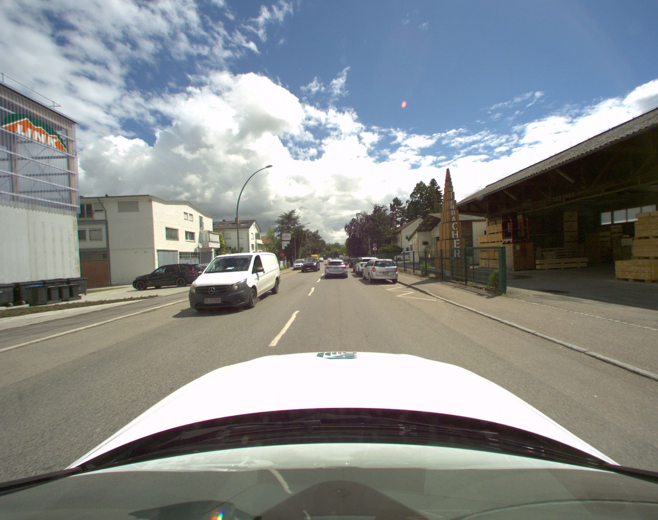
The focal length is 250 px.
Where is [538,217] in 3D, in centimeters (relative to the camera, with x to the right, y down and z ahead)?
(1876, -370, 2258)

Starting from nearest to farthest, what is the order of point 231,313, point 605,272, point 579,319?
point 579,319, point 231,313, point 605,272

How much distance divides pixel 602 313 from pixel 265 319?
26.5ft

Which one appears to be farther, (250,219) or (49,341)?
(250,219)

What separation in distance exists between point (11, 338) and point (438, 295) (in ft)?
39.6

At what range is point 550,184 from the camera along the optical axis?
13804 mm

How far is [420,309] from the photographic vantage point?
7.23 meters

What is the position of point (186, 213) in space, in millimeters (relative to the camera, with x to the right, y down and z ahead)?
(-20466, -6242, 34345)

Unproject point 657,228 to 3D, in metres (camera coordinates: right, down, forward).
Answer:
(13.46, -1.22, 10.22)

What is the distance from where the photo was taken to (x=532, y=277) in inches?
528

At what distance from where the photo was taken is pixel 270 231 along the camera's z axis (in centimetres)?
6342

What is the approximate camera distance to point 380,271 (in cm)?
1442

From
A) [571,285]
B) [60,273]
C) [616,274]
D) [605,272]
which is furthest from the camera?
[60,273]

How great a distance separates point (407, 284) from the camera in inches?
521

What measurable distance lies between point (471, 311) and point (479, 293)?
2.93 meters

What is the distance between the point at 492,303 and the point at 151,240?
32.4 m

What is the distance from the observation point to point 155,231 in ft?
92.2

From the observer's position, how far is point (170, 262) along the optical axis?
30323 mm

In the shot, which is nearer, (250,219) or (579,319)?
(579,319)

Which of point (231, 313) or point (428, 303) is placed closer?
point (231, 313)

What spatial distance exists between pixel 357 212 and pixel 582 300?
61585 millimetres

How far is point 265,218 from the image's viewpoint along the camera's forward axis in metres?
62.1

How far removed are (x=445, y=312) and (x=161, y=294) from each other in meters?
13.3
